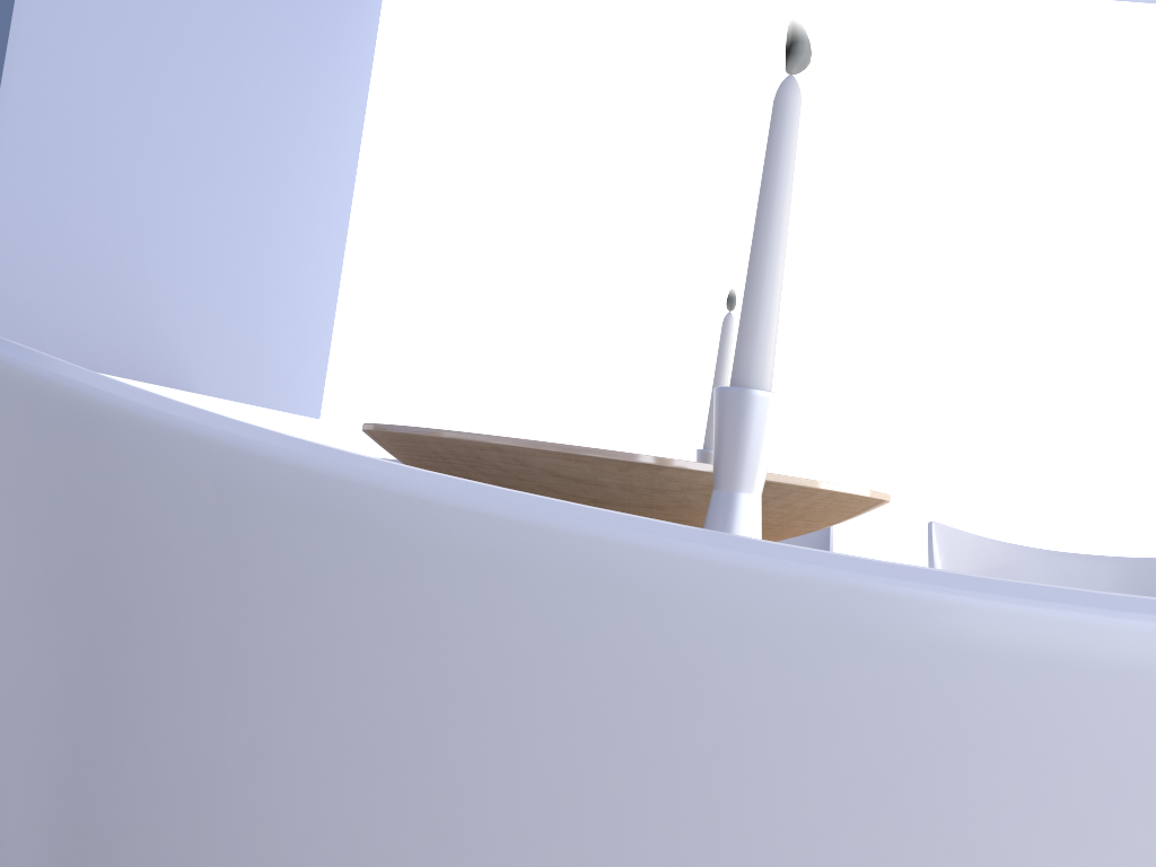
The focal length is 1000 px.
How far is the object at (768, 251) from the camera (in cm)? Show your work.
Endpoints: (788, 29), (739, 535)
Actual span ≈ 29.5 cm
Apparent span = sqrt((788 - 739)^2 + (535 - 29)^2) = 508 px
Depth = focal length * actual span / apparent span = 1000 * 29.5 / 508 = 58.1 cm
